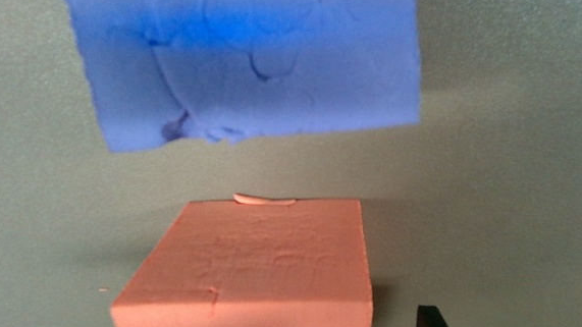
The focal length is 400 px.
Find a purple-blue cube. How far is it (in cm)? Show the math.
Location: (240, 31)
Edges: (75, 40), (418, 40)
Span in the image = 418 - 75 = 343 px
Real span ≈ 6.0 cm
Distance from the camera = focal length * real span / span in the image = 400 * 6.0 / 343 = 7.0 cm
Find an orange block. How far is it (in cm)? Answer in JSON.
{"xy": [251, 306], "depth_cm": 9.5}
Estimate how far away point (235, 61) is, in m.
0.07
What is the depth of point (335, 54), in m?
0.07
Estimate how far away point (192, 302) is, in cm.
9.5
